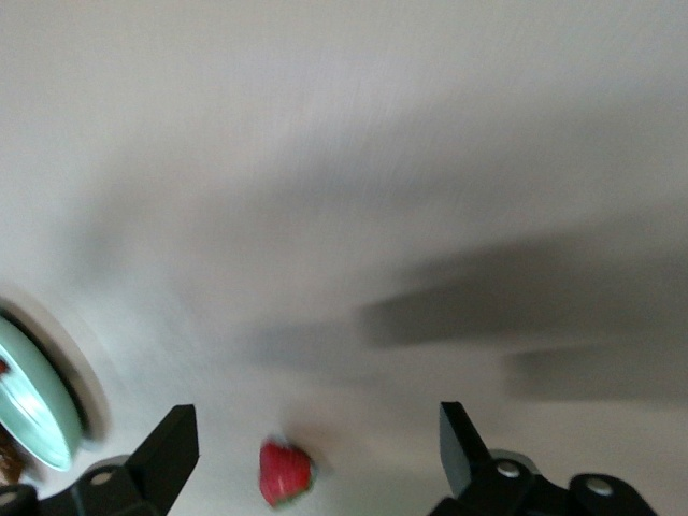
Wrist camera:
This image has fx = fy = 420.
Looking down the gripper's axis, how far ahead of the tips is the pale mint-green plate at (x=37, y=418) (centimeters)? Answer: Close to 27.2 cm.
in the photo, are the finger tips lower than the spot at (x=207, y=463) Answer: No.
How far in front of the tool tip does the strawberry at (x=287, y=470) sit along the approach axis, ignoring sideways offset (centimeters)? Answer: Approximately 7.4 cm.
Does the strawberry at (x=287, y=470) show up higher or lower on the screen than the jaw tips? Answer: The strawberry at (x=287, y=470) is lower in the image.
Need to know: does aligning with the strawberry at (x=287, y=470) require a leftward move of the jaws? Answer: yes
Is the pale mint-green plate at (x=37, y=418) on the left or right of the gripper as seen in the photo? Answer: Left, as far as I can tell.
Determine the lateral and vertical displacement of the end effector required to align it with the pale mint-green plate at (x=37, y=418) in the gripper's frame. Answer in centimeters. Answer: It's 32.3 cm left and 14.5 cm down.
